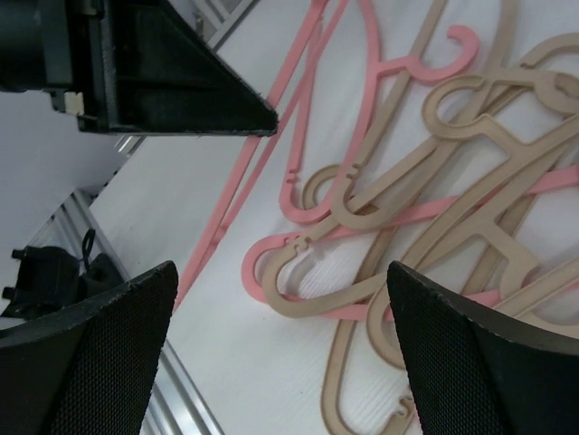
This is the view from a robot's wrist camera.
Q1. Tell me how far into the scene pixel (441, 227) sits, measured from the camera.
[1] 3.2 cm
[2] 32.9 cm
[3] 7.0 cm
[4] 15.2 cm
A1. 2

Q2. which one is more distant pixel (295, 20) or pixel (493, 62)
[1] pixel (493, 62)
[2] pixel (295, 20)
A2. 2

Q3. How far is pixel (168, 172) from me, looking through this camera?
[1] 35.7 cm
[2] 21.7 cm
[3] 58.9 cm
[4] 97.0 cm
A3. 3

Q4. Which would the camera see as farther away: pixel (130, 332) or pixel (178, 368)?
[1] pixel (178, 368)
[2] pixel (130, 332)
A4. 1

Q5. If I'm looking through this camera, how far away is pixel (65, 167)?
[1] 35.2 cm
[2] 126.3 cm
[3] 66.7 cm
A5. 3

